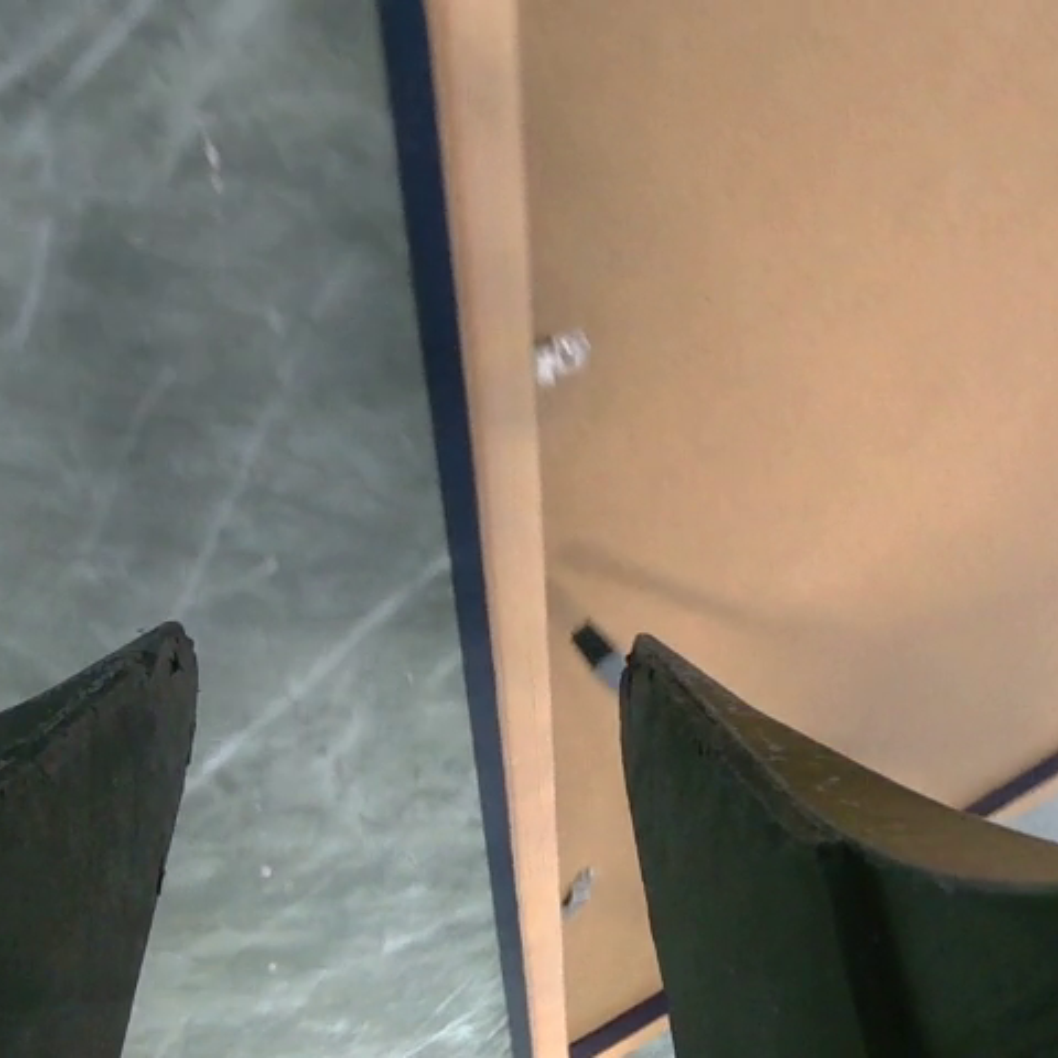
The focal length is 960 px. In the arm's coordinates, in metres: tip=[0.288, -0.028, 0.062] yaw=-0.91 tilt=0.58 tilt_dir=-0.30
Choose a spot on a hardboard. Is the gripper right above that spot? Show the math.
Hardboard: pixel (926, 230)
Where the gripper would land: (284, 485)
Error right in the picture ≈ 0.157 m
Error up in the picture ≈ 0.036 m
Picture right, in the arm's axes = (cos(yaw), sin(yaw)) = (cos(-0.91), sin(-0.91)) = (0.614, -0.790)
Picture up, in the arm's axes = (-sin(yaw), cos(yaw)) = (0.790, 0.614)
Move = error right × picture right + error up × picture up = 0.157 × (0.614, -0.790) + 0.036 × (0.790, 0.614) = (0.125, -0.102) m
Goal = tip + move = (0.288, -0.028) + (0.125, -0.102) = (0.413, -0.130) m
Length of the move = √(0.125² + (-0.102)²) = 0.161 m
Lined up (within 0.02 m)? 0.161 ≥ 0.02, so no
